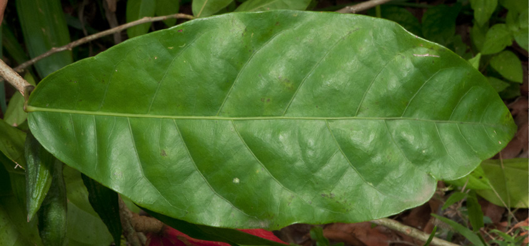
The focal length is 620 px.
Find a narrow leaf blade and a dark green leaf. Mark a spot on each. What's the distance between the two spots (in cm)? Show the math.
Narrow leaf blade: pixel (36, 174), depth ≈ 29.5 cm
Dark green leaf: pixel (271, 119), depth ≈ 29.1 cm
Gap across the image ≈ 11.4 cm
Depth gap = 29.5 - 29.1 = 0.4 cm
Straight-line distance = √(gap across the image² + depth gap²) = √(11.4² + 0.4²) = 11.4 cm
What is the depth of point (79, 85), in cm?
28.6
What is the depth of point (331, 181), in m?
0.289
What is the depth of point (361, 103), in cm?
29.0
